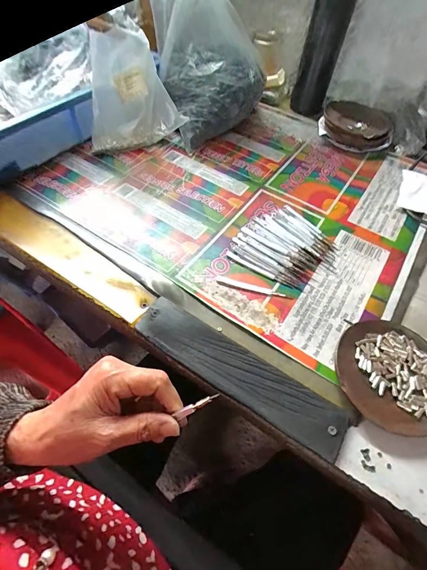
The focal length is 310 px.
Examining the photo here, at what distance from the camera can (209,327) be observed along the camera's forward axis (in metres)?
0.34

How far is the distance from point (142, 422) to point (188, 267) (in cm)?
19.6

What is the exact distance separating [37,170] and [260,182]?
346mm

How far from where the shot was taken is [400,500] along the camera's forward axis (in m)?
0.27

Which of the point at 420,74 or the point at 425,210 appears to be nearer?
the point at 425,210

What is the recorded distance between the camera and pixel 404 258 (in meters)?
0.42

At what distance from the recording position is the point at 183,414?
0.24 metres

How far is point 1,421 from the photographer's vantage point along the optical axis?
238 millimetres

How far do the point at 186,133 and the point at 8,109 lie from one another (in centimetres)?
32.1

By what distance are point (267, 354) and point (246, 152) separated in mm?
357

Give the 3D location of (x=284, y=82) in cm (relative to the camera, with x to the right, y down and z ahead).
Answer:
(14.4, -41.3, 63.3)

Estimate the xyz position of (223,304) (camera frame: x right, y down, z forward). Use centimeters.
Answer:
(1.2, 2.2, 36.2)

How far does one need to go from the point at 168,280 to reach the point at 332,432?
23.0 centimetres

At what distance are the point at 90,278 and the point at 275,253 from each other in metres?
0.23

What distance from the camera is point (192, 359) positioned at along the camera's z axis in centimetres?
31.5

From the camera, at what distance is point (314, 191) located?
19.13 inches

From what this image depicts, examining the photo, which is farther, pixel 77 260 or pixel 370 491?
pixel 77 260

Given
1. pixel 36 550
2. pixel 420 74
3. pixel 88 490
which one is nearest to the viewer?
pixel 36 550

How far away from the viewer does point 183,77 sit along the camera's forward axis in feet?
1.56

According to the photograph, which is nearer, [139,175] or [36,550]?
[36,550]

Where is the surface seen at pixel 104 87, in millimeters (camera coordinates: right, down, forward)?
(-156, -282, 444)

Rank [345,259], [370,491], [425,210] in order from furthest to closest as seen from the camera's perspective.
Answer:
[425,210], [345,259], [370,491]

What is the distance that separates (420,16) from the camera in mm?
484
